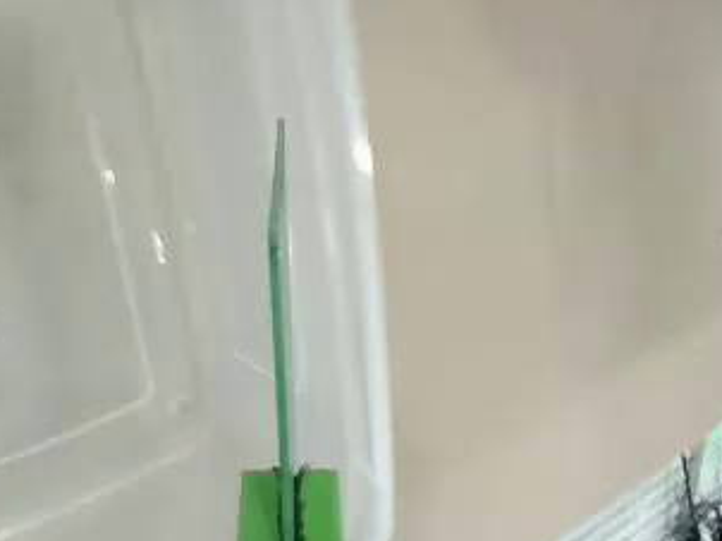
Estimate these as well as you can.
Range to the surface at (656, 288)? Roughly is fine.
Roughly 0.52 metres from the viewpoint.
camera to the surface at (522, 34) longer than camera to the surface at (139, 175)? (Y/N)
Y.
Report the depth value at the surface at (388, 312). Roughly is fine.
Approximately 0.40 metres.
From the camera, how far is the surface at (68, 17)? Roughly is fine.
I'd estimate 0.27 metres.
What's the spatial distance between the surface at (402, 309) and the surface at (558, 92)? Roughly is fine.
roughly 0.13 metres
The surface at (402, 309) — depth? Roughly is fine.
0.40 metres.
